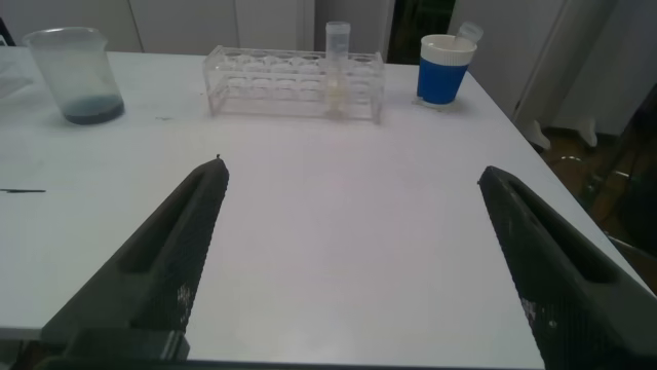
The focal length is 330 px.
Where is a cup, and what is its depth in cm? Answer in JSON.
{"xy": [446, 54], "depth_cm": 45.4}
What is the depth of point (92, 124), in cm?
43.7
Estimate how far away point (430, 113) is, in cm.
49.4
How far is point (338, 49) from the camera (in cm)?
43.0
